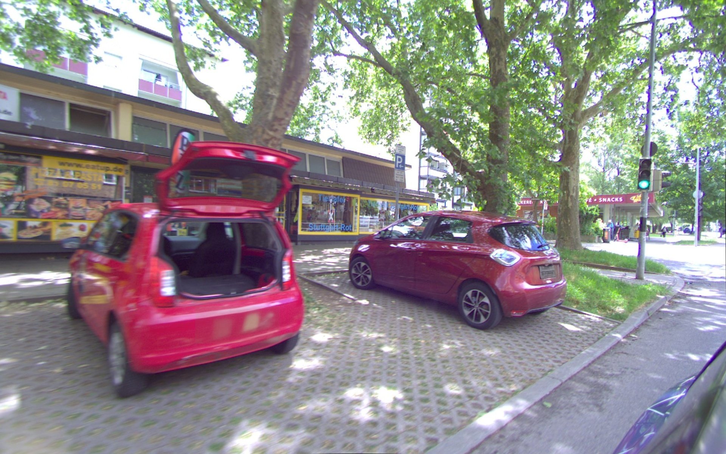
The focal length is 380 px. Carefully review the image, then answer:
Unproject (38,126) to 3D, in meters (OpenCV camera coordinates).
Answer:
(-6.80, -1.96, 7.99)

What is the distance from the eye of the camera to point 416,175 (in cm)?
4778

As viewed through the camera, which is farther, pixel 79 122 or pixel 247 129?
pixel 79 122

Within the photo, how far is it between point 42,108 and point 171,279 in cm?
859

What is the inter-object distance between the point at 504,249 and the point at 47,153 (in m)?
9.72

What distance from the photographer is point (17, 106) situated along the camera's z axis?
8353mm

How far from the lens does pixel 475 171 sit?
9.14 meters

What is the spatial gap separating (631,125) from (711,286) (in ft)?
51.4

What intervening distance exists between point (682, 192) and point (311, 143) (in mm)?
38717

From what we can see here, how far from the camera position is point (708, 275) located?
11312 mm

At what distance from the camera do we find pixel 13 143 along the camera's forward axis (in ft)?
23.9

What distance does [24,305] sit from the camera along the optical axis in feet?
16.6

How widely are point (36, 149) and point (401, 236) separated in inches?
324

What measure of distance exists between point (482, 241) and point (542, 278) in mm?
892

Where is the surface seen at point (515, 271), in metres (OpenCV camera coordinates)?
(2.05, 0.61, 4.87)

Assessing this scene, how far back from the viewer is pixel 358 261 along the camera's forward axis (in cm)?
718

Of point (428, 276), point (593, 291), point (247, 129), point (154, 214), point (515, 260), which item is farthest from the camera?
point (593, 291)

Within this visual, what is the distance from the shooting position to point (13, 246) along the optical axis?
808 cm

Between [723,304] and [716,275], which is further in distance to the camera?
[716,275]

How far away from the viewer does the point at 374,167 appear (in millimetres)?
18643

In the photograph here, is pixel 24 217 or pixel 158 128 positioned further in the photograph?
pixel 158 128

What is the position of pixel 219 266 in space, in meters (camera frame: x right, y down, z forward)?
(-1.60, 0.49, 4.33)

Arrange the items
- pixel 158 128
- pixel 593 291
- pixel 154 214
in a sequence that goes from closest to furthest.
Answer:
1. pixel 154 214
2. pixel 593 291
3. pixel 158 128
